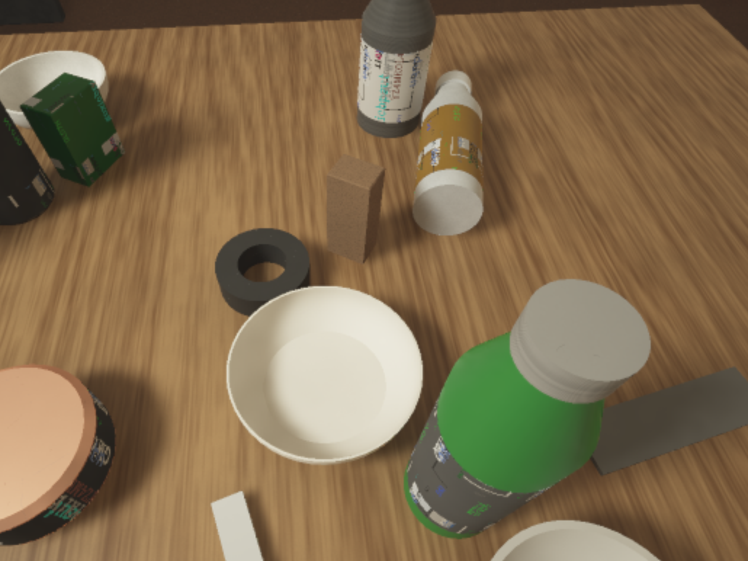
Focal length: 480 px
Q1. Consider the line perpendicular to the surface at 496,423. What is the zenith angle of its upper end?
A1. Approx. 69 degrees.

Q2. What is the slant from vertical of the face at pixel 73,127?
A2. Approx. 0 degrees.

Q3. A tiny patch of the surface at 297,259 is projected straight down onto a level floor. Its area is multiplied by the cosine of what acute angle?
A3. Approx. 0 degrees.

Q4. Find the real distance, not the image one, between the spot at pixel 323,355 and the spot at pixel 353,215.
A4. Approx. 8.9cm.

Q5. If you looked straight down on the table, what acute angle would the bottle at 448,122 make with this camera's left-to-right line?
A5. Approx. 83 degrees.

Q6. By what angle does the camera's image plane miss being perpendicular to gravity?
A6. Approx. 38 degrees.

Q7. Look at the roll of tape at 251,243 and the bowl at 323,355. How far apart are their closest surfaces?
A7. Approx. 0.6cm.

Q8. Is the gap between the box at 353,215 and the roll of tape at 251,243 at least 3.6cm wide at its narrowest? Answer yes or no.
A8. No.

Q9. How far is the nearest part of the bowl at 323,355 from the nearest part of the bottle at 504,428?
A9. Approx. 1.0cm.

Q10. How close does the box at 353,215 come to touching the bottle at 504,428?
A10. Approx. 13.0cm.

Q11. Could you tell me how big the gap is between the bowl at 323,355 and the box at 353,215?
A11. Approx. 4.3cm.

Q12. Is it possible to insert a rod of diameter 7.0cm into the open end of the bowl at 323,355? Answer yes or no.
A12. Yes.

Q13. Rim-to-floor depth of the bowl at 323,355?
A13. Approx. 2.4cm.

